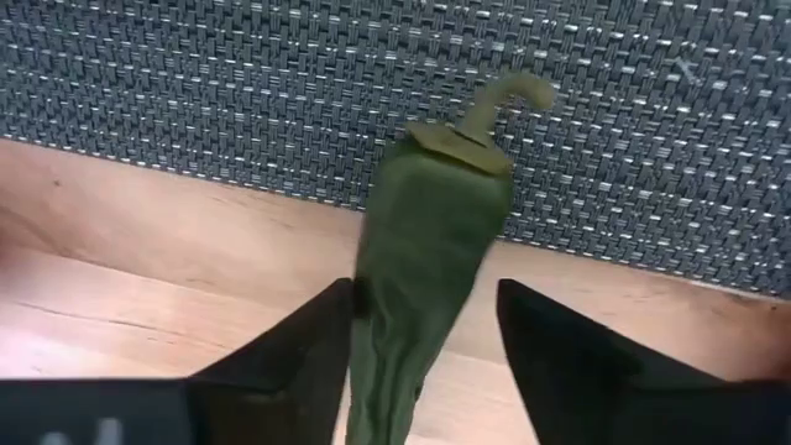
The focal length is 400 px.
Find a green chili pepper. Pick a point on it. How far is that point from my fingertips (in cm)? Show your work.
Where the fingertips would meet: at (432, 293), depth: about 10.9 cm
Green chili pepper: at (440, 197), depth: about 11.0 cm
Ahead = object depth - fingertip depth = 11.0 - 10.9 = 0.1 cm
Right of the fingertips: about 0.2 cm
Down from the fingertips: about -2.6 cm
Total distance = sqrt(ahead^2 + right^2 + down^2) = sqrt(0.1^2 + 0.2^2 + (-2.6)^2) = 2.6 cm
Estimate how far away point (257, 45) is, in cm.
11.0
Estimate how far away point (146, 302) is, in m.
0.16
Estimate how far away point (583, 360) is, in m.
0.07
